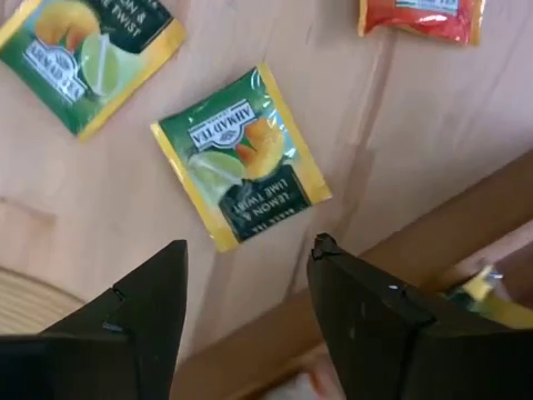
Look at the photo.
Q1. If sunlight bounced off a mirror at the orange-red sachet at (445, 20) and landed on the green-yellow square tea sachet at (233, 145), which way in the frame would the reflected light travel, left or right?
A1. left

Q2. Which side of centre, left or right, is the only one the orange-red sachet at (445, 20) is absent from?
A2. left

